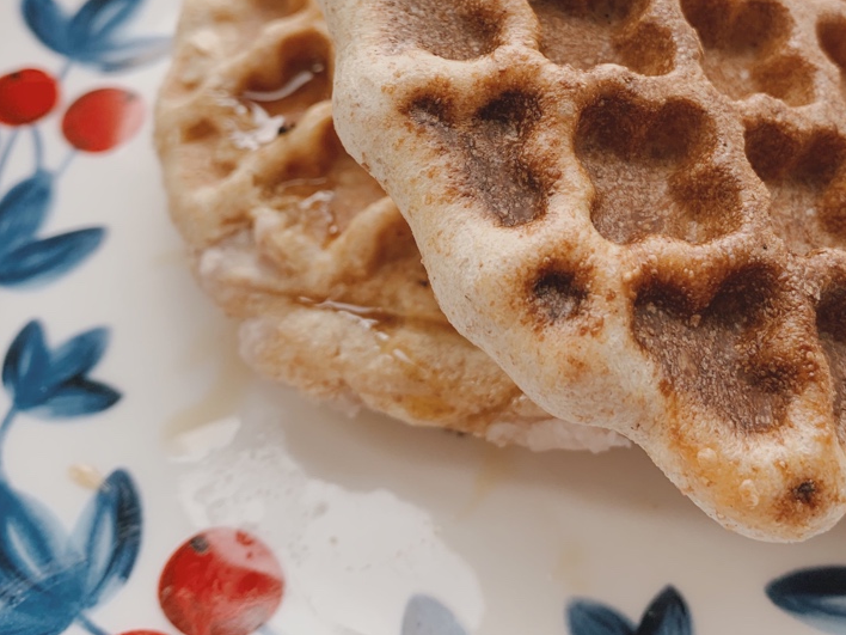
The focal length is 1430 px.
How wide is the waffle indentation seen at (729, 346) from the gripper's point of view?
2.2 cm
